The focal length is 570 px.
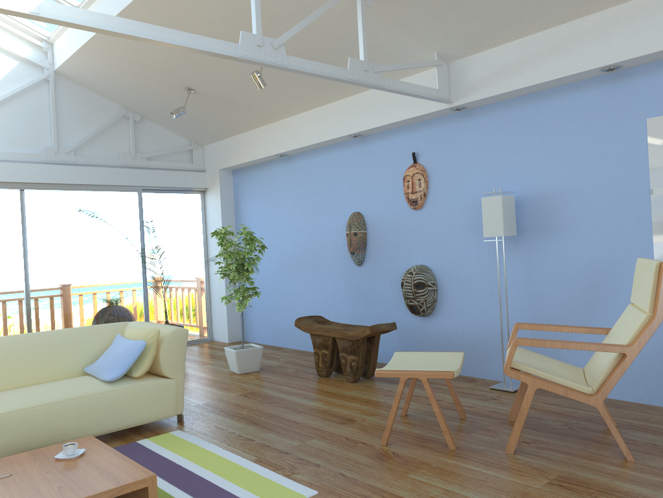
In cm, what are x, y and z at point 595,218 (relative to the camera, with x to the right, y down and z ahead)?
(182, -21, 395)

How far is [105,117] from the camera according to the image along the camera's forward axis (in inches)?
266

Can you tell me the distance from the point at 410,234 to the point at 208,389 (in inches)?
87.6

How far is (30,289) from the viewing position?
20.1 feet

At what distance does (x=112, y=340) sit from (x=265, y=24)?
8.96ft

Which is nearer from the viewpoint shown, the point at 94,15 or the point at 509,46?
the point at 94,15

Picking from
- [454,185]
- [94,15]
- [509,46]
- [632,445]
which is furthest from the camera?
[454,185]

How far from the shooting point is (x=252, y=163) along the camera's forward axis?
6899 millimetres

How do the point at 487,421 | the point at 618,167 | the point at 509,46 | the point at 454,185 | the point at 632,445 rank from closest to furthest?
the point at 632,445 < the point at 487,421 < the point at 618,167 < the point at 509,46 < the point at 454,185

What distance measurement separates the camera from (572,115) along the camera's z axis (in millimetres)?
4046

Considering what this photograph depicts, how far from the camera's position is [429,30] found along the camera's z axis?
4.25 metres

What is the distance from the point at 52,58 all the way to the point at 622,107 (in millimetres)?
5745

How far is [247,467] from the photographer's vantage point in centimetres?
300

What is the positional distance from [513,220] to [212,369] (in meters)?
3.19

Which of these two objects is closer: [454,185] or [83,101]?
[454,185]

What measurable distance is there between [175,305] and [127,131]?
7.28 feet

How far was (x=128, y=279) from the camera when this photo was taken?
683cm

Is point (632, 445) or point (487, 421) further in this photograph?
point (487, 421)

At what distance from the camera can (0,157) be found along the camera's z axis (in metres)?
5.96

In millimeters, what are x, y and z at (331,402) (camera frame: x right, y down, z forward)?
(2, 1127, 4227)

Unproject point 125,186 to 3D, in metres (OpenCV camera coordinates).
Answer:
(-2.44, -0.74, 6.82)

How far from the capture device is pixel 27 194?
6.14m

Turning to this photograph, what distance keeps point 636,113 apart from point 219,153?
4.90m
